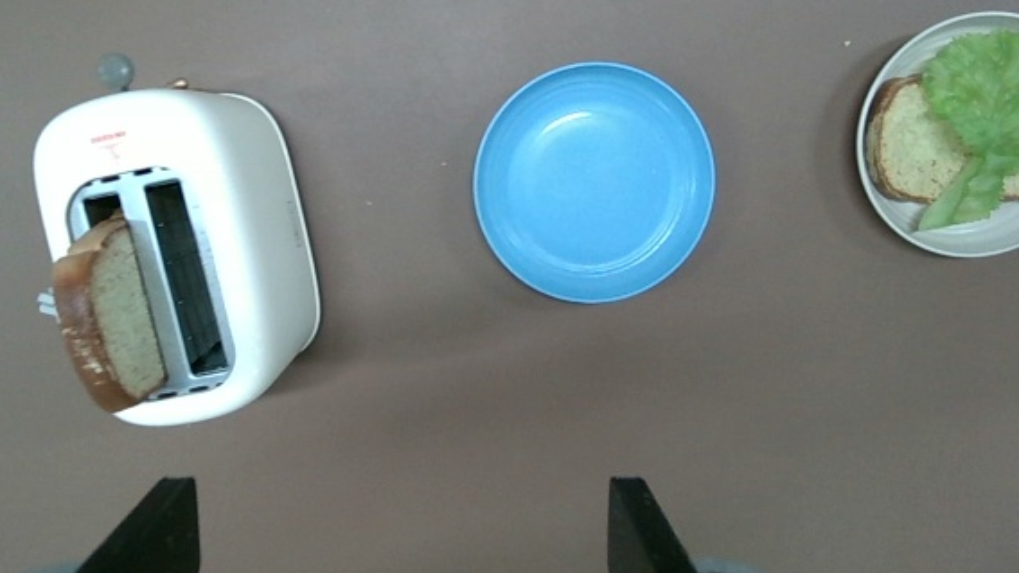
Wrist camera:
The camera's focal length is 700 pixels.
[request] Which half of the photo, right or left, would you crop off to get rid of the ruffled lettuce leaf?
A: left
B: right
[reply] B
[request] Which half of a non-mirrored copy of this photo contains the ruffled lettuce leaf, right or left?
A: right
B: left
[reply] A
